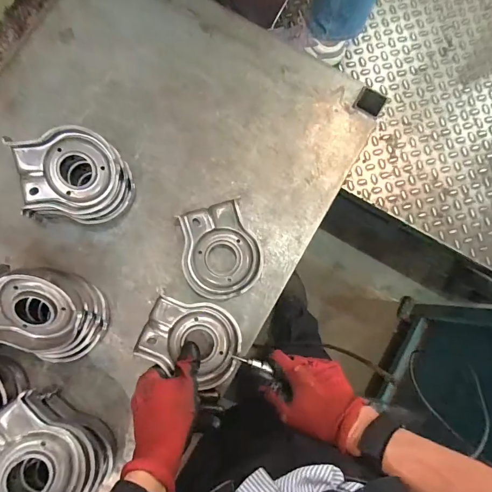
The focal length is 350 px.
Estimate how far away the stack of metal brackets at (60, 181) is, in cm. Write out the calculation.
Edge pixels: (18, 172), (132, 173)
Physical size ≈ 14.7 cm
Size in the image = √((132 − 18)² + (173 − 172)²) = 114 px
Distance = focal length × physical size / size in the image = 350 × 14.7 / 114 = 45.1 cm
